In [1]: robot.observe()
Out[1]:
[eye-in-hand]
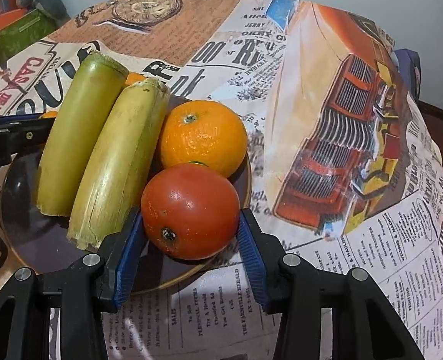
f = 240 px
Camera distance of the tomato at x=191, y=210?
9.8 cm
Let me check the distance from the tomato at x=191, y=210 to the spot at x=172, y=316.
6.8 cm
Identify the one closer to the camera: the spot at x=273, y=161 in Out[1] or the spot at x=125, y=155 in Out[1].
the spot at x=125, y=155 in Out[1]
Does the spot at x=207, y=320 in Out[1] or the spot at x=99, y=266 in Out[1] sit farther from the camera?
the spot at x=207, y=320 in Out[1]
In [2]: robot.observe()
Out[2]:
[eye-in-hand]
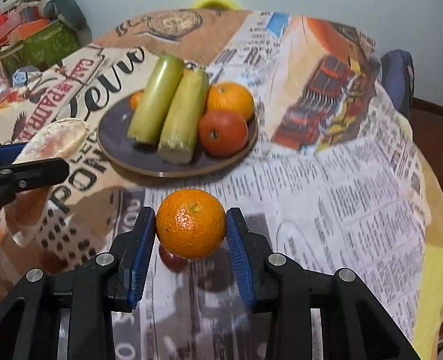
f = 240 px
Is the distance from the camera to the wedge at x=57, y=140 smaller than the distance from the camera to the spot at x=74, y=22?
yes
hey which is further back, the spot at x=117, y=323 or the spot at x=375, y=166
the spot at x=375, y=166
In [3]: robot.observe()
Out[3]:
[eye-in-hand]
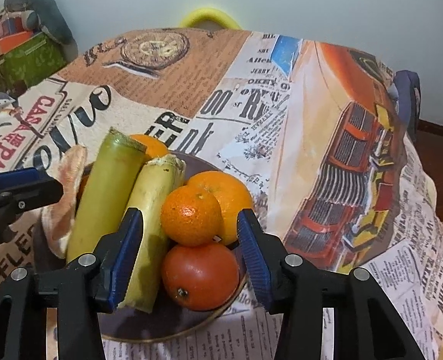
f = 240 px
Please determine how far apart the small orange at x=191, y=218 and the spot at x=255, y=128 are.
17.5 cm
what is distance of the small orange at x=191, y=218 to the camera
13.4 cm
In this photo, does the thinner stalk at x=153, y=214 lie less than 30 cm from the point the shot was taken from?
yes
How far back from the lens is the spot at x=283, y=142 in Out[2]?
26.2 cm
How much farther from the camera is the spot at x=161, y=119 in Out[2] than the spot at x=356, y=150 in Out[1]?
6.2 cm
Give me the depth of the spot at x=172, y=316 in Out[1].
11.5 cm
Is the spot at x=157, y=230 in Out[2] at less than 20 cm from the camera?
yes
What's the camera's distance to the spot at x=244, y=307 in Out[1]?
12.0 cm
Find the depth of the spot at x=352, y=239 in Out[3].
18.4 cm
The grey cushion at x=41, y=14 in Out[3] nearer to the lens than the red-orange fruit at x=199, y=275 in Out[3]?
no
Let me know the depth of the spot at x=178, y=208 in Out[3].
13.7 cm
